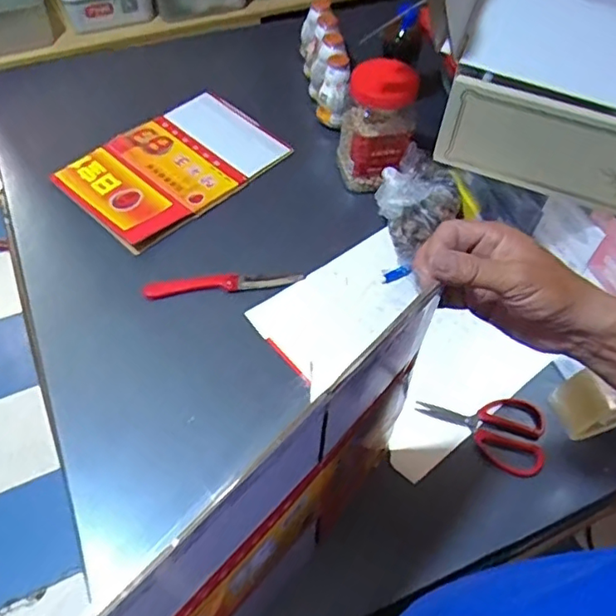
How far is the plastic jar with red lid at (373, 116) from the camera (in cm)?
84.8
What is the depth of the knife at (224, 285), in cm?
77.2
